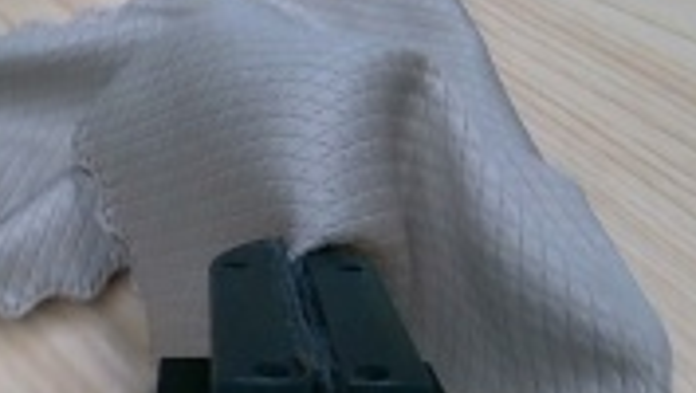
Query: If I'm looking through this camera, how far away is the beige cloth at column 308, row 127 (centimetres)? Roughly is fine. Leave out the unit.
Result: 12
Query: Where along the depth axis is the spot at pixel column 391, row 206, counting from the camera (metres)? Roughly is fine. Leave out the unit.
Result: 0.12
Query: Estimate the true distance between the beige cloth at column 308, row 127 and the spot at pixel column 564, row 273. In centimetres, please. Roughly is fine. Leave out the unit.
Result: 4
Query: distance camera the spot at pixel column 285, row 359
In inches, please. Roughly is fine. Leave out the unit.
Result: 3
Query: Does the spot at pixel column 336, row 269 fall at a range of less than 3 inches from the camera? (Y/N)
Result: N
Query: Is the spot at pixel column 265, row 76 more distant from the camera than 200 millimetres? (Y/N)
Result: N
